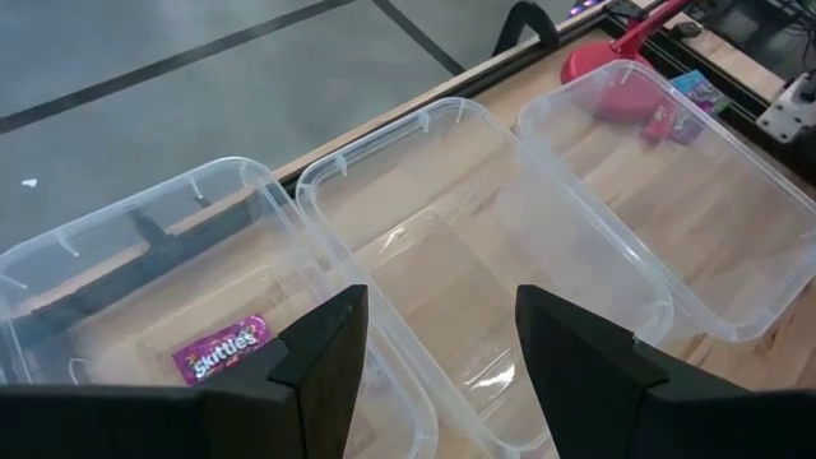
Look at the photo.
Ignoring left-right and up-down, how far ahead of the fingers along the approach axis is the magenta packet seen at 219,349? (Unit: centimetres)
21.8 centimetres

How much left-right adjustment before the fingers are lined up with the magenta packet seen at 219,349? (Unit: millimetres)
185 millimetres left

